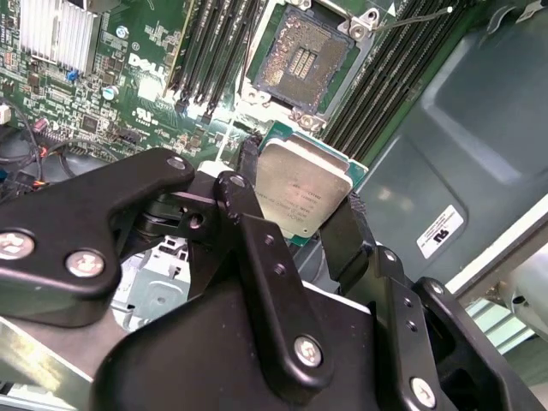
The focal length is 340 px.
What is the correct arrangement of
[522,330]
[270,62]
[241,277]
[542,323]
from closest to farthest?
[241,277], [270,62], [542,323], [522,330]

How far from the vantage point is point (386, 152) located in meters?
0.272

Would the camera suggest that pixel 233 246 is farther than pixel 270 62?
No

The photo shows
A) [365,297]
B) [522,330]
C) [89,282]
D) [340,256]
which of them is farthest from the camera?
[522,330]

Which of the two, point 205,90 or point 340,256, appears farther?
point 205,90

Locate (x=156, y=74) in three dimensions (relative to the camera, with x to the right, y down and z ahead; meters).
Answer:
(-0.085, -0.094, 0.247)

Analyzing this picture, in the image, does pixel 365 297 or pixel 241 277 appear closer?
pixel 241 277

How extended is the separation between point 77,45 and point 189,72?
76 millimetres

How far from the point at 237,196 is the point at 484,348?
83 millimetres

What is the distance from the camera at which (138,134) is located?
10.74 inches

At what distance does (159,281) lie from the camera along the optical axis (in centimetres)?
25.1

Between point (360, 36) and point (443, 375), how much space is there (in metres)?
0.207

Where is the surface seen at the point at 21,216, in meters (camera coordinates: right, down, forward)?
(-0.047, 0.002, 0.063)

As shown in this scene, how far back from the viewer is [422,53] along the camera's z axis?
23.6cm

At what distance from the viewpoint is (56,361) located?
2.18 inches

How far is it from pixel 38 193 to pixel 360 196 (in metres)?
0.251

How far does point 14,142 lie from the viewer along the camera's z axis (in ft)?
0.908

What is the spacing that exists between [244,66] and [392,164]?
0.434ft

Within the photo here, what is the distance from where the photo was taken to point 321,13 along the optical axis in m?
0.222

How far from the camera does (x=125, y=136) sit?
10.76 inches

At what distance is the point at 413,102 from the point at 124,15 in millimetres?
214

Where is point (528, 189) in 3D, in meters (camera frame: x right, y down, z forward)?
(0.112, -0.006, 0.147)

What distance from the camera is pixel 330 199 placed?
6.02 inches
